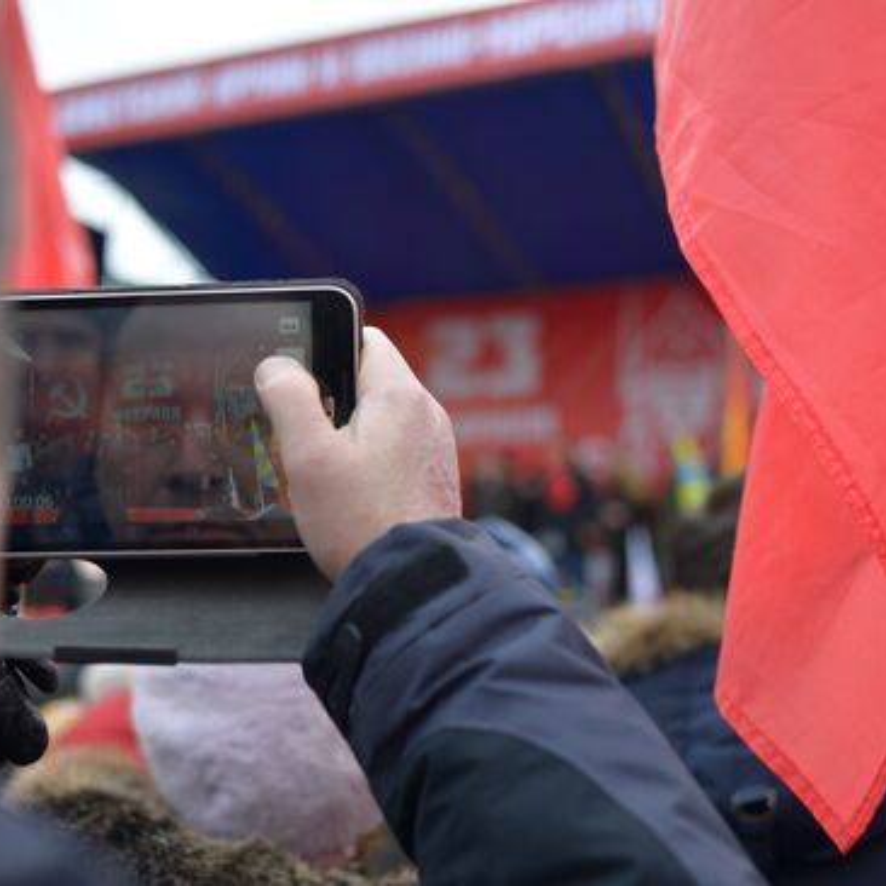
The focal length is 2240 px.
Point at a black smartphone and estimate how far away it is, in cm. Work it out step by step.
Pixel: (163, 415)
Opposite edges: (10, 490), (361, 318)
Size in pixels = √((361 − 10)² + (490 − 318)²) = 391 px
Real size ≈ 11.0 cm
Depth = focal length × real size / size in pixels = 2240 × 11.0 / 391 = 63.0 cm
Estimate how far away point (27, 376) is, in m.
0.63
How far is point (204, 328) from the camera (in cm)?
62.7
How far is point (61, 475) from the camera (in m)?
0.63
